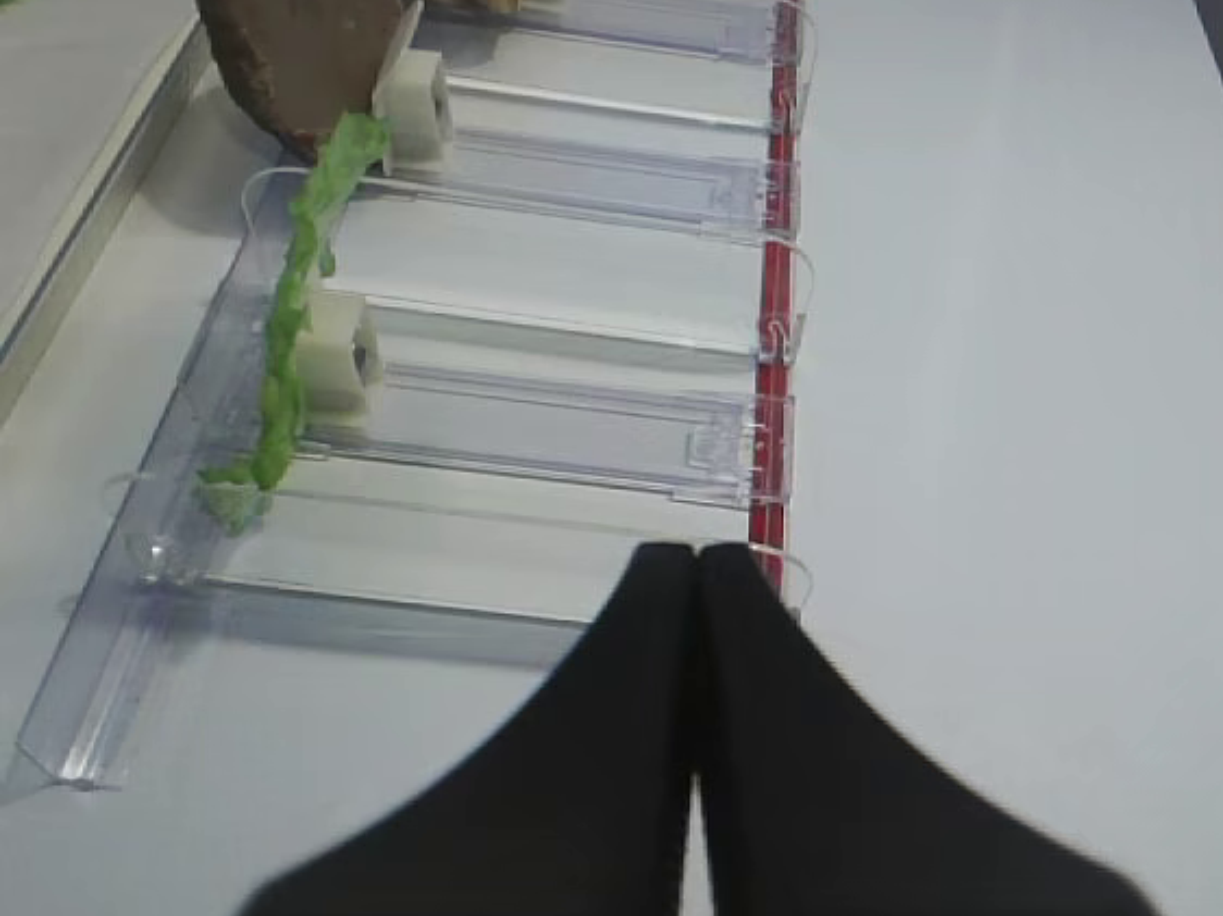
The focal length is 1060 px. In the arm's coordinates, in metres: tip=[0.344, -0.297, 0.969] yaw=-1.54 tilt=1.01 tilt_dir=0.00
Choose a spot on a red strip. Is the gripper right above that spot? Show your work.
Red strip: pixel (767, 325)
Where the gripper would land: (657, 892)
Error right in the picture ≈ 0.033 m
Error up in the picture ≈ 0.182 m
Picture right, in the arm's axes = (cos(yaw), sin(yaw)) = (cos(-1.54), sin(-1.54)) = (0.031, -1.000)
Picture up, in the arm's axes = (-sin(yaw), cos(yaw)) = (1.000, 0.031)
Move = error right × picture right + error up × picture up = 0.033 × (0.031, -1.000) + 0.182 × (1.000, 0.031) = (0.183, -0.027) m
Target = tip + move = (0.344, -0.297) + (0.183, -0.027) = (0.527, -0.324) m
Length of the move = √(0.183² + (-0.027)²) = 0.185 m
Lined up (within 0.02 m)? 0.185 ≥ 0.02, so no
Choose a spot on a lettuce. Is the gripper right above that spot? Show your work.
Lettuce: pixel (294, 325)
Where the gripper would land: (657, 892)
Error right in the picture ≈ -0.085 m
Error up in the picture ≈ 0.096 m
Picture right, in the arm's axes = (cos(yaw), sin(yaw)) = (cos(-1.54), sin(-1.54)) = (0.031, -1.000)
Picture up, in the arm's axes = (-sin(yaw), cos(yaw)) = (1.000, 0.031)
Move = error right × picture right + error up × picture up = -0.085 × (0.031, -1.000) + 0.096 × (1.000, 0.031) = (0.093, 0.088) m
Target = tip + move = (0.344, -0.297) + (0.093, 0.088) = (0.437, -0.209) m
Length of the move = √(0.093² + 0.088²) = 0.128 m
Lined up (within 0.02 m)? 0.128 ≥ 0.02, so no
